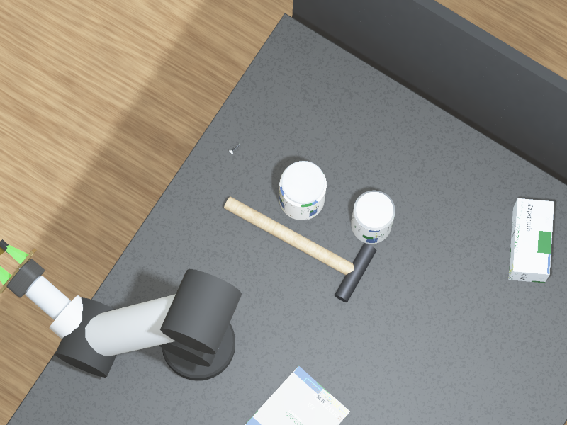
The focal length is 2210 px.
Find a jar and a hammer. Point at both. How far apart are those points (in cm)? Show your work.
Jar: at (302, 190), depth ~ 392.1 cm
Hammer: at (310, 247), depth ~ 399.6 cm
Difference in the image plane ~ 10.3 cm
Depth difference = 399.6 - 392.1 = 7.5 cm
Straight-line distance = sqrt(difference in the image plane**2 + depth difference**2) = sqrt(10.3**2 + 7.5**2) = 12.7 cm
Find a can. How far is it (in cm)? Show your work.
Location: (373, 217)
Edge pixels: (353, 213), (393, 221)
Span in pixels = sqrt((393 - 353)**2 + (221 - 213)**2) = 41 px
Actual span ~ 7.2 cm
Depth = focal length * actual span / span in pixels = 2210 * 7.2 / 41 = 388.1 cm
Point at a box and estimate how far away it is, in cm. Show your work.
Location: (531, 240)
Edge pixels: (528, 281), (534, 200)
Span in pixels = sqrt((534 - 528)**2 + (281 - 200)**2) = 81 px
Actual span ~ 14.7 cm
Depth = focal length * actual span / span in pixels = 2210 * 14.7 / 81 = 401.1 cm
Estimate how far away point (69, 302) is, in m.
3.91
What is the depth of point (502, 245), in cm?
402.9
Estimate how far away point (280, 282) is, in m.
4.01
